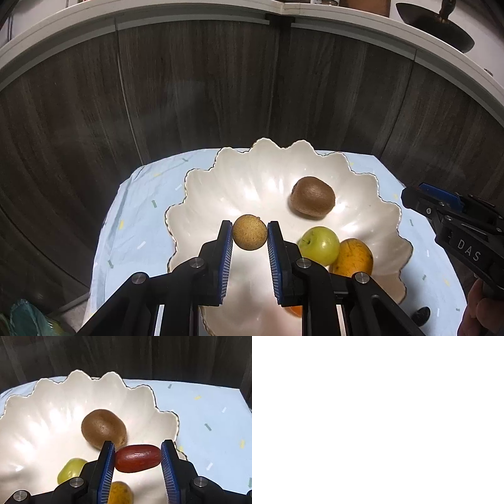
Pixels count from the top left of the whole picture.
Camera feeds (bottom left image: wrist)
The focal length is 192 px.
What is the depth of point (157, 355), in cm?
63.4
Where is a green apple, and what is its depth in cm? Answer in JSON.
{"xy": [71, 470], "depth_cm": 19.0}
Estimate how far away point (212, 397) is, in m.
0.337
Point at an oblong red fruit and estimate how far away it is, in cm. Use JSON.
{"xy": [138, 458], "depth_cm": 11.5}
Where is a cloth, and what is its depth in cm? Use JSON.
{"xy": [212, 421], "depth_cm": 29.5}
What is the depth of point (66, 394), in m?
0.300
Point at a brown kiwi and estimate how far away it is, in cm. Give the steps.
Location: (103, 429)
Edges: (81, 429), (126, 429)
Apparent size = 126 - 81 = 45 px
Real size ≈ 6.0 cm
Depth = focal length * real size / apparent size = 192 * 6.0 / 45 = 25.6 cm
